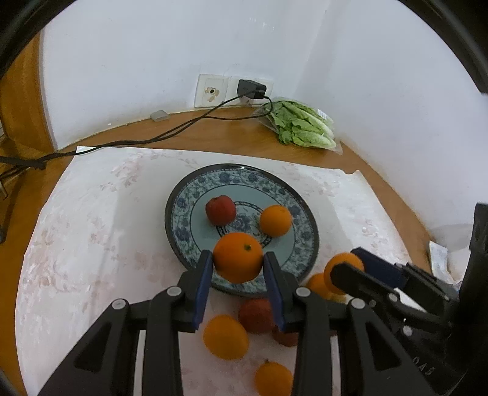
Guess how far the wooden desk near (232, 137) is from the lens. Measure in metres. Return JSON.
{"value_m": 0.353}
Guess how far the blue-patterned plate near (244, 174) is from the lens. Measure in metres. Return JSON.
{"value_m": 0.256}
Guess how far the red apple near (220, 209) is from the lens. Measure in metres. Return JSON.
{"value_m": 0.185}
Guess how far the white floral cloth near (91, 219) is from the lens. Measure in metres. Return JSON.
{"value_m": 0.166}
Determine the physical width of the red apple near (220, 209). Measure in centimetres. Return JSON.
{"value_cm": 3.1}
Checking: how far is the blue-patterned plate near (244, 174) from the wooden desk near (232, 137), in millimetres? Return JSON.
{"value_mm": 135}
